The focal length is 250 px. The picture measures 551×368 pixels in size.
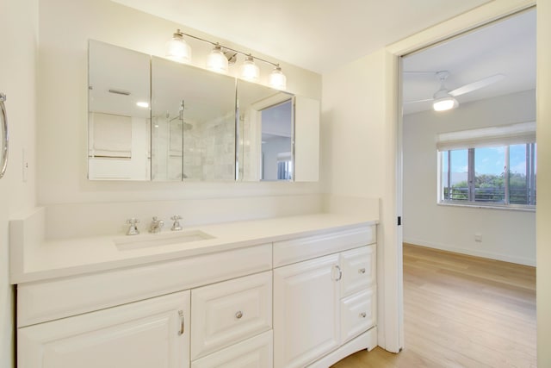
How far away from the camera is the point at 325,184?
2.34 meters

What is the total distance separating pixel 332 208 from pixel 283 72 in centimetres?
122

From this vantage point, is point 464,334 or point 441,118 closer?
point 464,334

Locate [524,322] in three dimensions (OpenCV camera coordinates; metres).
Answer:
(2.08, 1.15, 2.12)

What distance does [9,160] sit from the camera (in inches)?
32.0

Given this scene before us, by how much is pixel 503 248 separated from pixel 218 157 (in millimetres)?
4316

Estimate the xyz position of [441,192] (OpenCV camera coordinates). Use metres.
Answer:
(2.90, 0.15, 4.46)

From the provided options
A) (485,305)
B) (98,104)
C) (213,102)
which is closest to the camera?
(98,104)

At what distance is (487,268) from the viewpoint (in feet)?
11.3

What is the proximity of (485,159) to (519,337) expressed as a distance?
2.96 meters

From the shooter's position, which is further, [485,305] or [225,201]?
[485,305]

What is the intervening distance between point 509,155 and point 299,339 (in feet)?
13.9

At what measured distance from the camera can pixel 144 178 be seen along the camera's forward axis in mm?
1451

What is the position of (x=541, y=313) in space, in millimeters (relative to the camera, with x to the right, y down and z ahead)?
(1269, 617, 1218)

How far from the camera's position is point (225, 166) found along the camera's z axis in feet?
5.74

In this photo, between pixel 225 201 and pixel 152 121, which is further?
pixel 225 201

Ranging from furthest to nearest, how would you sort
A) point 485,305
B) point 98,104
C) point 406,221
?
point 406,221 → point 485,305 → point 98,104

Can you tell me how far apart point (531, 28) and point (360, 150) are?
1.54 m

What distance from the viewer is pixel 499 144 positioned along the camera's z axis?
3760 millimetres

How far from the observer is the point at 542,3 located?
47.6 inches

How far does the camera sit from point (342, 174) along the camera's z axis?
218 cm

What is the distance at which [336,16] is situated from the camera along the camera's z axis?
1.53 metres

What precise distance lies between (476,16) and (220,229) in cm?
192
